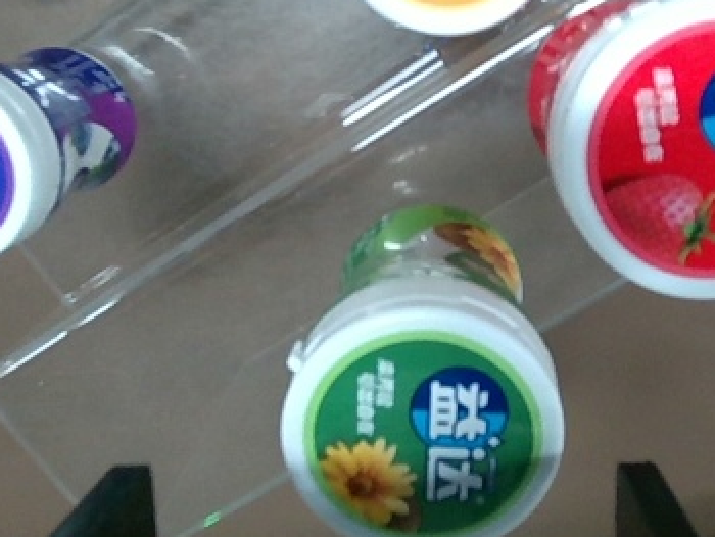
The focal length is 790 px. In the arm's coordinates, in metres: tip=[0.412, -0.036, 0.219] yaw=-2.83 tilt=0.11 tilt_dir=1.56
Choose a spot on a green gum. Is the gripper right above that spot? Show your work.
Green gum: pixel (423, 415)
Spot straight below the gripper: (392, 471)
Error right in the picture ≈ 0.007 m
Error up in the picture ≈ 0.015 m
Picture right, in the arm's axes = (cos(yaw), sin(yaw)) = (cos(-2.83), sin(-2.83)) = (-0.952, -0.307)
Picture up, in the arm's axes = (-sin(yaw), cos(yaw)) = (0.307, -0.952)
Move = error right × picture right + error up × picture up = 0.007 × (-0.952, -0.307) + 0.015 × (0.307, -0.952) = (-0.002, -0.016) m
Goal = tip + move = (0.412, -0.036) + (-0.002, -0.016) = (0.410, -0.052) m
Distance to move = √((-0.002)² + (-0.016)²) = 0.016 m
Lined up (within 0.02 m)? 0.016 < 0.02, so yes
